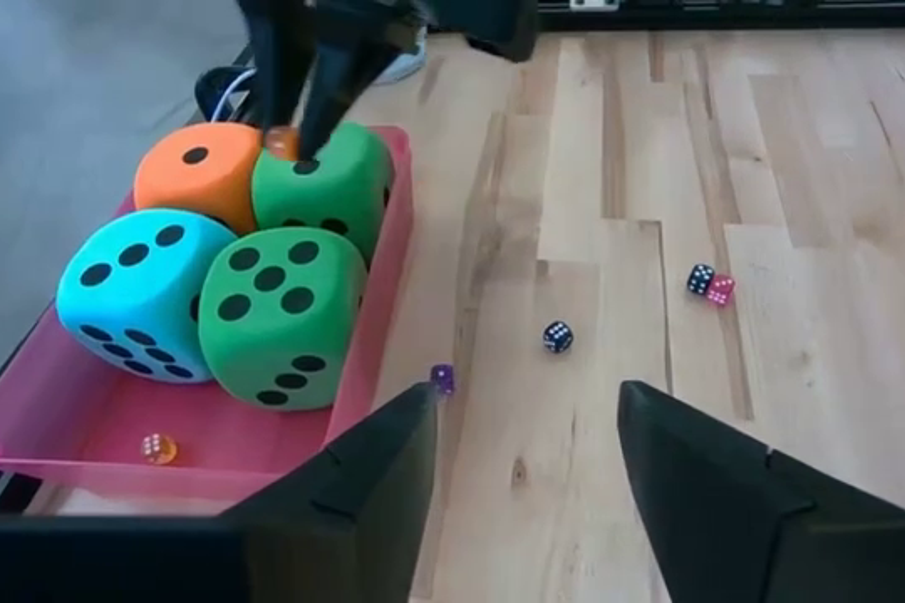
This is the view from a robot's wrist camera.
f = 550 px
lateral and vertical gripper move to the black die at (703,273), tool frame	13.1 centimetres right, then 4.3 centimetres down
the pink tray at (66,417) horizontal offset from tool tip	26.0 centimetres left
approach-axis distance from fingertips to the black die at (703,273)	23.8 centimetres
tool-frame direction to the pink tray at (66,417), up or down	down
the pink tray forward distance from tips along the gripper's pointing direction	18.2 centimetres
